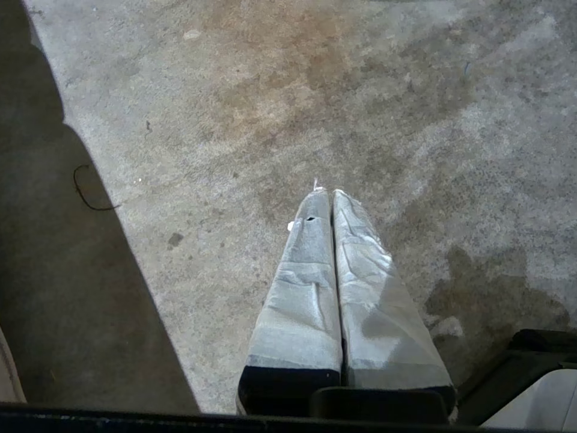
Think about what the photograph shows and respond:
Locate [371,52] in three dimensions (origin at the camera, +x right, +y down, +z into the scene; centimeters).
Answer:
(13.7, -27.3, 64.7)

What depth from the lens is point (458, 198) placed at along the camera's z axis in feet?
2.014

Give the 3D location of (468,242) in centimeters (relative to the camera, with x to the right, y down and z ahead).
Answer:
(28.2, 4.1, 60.5)

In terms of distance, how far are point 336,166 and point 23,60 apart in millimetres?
561

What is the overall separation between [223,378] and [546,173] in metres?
0.601

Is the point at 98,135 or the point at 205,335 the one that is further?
the point at 98,135

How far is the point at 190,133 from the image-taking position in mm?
640

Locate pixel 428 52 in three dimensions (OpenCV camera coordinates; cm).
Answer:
(23.1, -27.2, 64.4)

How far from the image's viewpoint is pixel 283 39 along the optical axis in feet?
2.148

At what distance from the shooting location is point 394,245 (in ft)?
1.988

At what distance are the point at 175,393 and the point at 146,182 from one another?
33.2cm

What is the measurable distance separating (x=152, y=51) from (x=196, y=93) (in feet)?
0.353

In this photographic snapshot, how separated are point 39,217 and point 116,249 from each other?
139 mm

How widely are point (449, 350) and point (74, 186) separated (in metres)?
0.648

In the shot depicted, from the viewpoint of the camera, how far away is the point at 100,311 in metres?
0.609

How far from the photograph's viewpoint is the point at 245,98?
64.5cm

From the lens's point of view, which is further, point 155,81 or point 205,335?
point 155,81

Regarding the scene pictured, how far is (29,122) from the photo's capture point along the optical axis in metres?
0.652

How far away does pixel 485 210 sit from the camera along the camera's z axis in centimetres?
61.0

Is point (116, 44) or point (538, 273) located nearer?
point (538, 273)

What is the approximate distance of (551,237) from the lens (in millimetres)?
602
